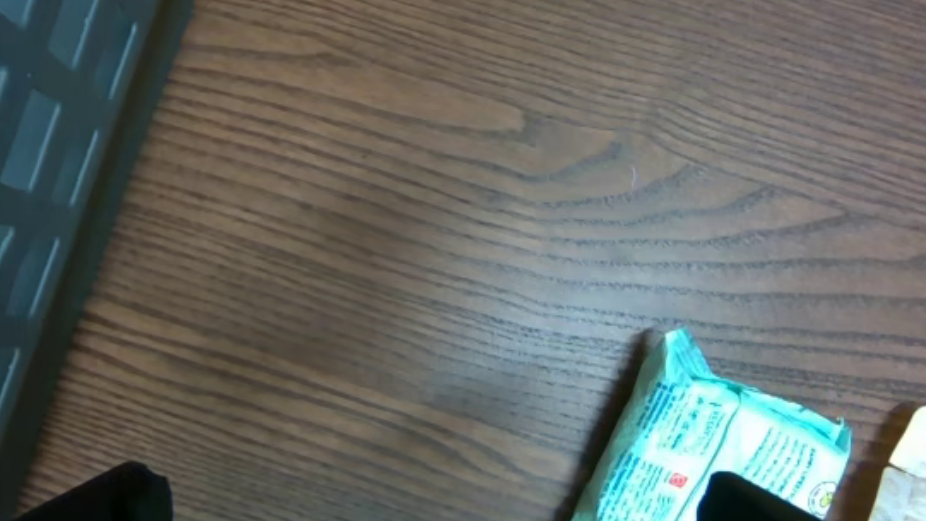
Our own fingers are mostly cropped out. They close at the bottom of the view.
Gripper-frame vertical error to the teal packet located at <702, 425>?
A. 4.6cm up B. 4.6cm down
B.
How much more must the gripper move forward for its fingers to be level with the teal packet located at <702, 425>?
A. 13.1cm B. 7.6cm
B.
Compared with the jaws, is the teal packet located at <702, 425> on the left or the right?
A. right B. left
A.
